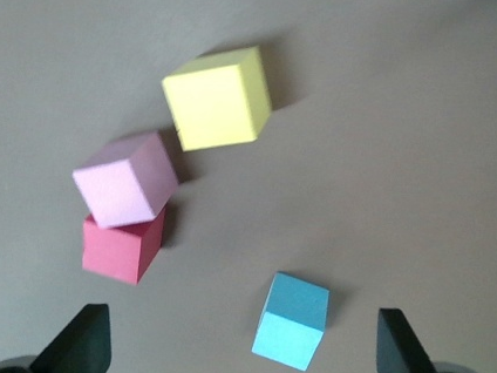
For a grab at the centre of this view, which way would the grab be too far relative to the pink block @ (120, 253), left or right?
=> right
Suppose the yellow cube @ (216, 95) gets packed so it sits right over the small pink matte foam cube @ (127, 181). In the photo, does the yellow cube @ (216, 95) move left or right?
=> left
If you flipped this picture across its horizontal axis, on which side of the yellow cube @ (216, 95) would the small pink matte foam cube @ (127, 181) be: right or left?
=> left
